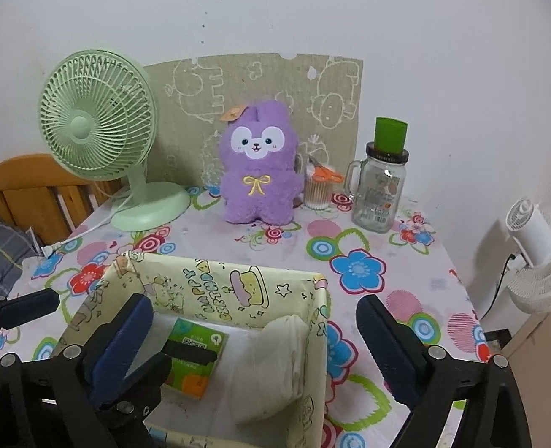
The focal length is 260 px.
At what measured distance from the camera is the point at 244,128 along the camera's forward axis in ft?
1.39

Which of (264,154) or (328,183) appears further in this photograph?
(328,183)

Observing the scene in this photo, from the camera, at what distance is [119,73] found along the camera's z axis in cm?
25.3

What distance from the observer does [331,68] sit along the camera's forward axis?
1.346 feet

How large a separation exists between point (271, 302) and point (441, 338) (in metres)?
0.22

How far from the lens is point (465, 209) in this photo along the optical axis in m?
0.53

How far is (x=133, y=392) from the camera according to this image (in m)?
0.08

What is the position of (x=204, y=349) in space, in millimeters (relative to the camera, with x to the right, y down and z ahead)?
(-64, 116, 214)

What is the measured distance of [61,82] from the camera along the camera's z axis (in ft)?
0.77

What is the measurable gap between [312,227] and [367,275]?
13.2 cm

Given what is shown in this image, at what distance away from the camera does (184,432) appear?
16.3 centimetres

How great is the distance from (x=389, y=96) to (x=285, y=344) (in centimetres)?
47.0

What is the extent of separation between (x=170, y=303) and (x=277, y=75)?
1.372 feet

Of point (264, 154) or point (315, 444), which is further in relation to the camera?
point (264, 154)

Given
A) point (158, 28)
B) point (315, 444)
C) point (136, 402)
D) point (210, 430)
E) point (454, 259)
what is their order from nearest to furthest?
point (136, 402), point (315, 444), point (210, 430), point (158, 28), point (454, 259)

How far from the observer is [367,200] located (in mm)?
406

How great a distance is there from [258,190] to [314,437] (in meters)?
0.35

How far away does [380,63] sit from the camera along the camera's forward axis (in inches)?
15.40

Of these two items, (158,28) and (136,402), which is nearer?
(136,402)

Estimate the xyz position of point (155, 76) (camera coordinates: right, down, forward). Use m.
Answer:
(-0.240, -0.307, 0.432)

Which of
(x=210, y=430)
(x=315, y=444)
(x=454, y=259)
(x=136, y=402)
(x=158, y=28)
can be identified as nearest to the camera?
(x=136, y=402)

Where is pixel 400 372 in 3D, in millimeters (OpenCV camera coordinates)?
(43, 50, 71)

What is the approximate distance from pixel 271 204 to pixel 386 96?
309 millimetres
